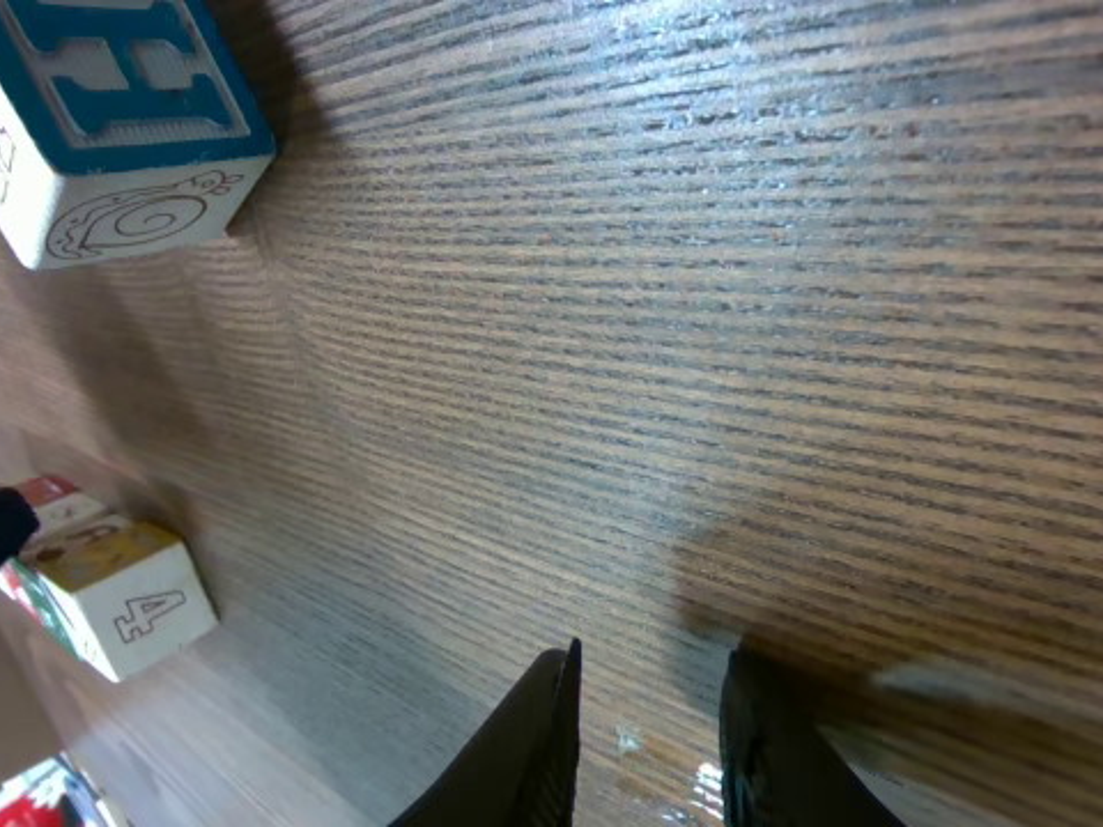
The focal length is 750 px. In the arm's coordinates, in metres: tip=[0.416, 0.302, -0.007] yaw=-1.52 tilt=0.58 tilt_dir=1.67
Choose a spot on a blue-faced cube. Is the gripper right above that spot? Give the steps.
Blue-faced cube: pixel (102, 125)
Spot straight below the gripper: (685, 647)
Gap right in the picture ≈ -0.076 m
Gap up in the picture ≈ 0.064 m
Picture right, in the arm's axes = (cos(yaw), sin(yaw)) = (cos(-1.52), sin(-1.52)) = (0.051, -0.999)
Picture up, in the arm's axes = (-sin(yaw), cos(yaw)) = (0.999, 0.051)
Move = gap right · picture right + gap up · picture up = -0.076 · (0.051, -0.999) + 0.064 · (0.999, 0.051) = (0.060, 0.079) m
New position = tip + move = (0.416, 0.302) + (0.060, 0.079) = (0.476, 0.381) m
Distance to move = √(0.060² + 0.079²) = 0.099 m
Lined up (within 0.02 m)? 0.099 ≥ 0.02, so no
